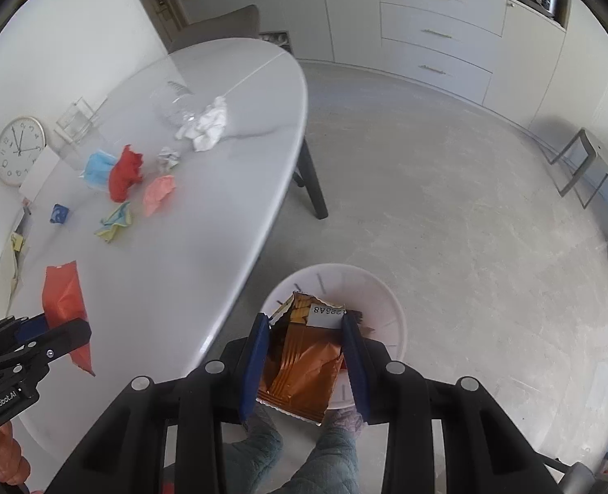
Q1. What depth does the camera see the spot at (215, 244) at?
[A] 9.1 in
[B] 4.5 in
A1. [A] 9.1 in

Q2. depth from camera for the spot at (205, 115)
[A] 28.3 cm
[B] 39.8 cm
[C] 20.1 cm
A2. [A] 28.3 cm

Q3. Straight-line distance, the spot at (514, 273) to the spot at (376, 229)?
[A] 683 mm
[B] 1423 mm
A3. [A] 683 mm

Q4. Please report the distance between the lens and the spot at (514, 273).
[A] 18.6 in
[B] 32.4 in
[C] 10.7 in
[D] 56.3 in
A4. [B] 32.4 in

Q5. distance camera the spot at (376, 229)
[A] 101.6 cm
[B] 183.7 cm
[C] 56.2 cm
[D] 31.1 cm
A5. [A] 101.6 cm

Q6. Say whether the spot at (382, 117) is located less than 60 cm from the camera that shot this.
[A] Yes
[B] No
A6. [B] No

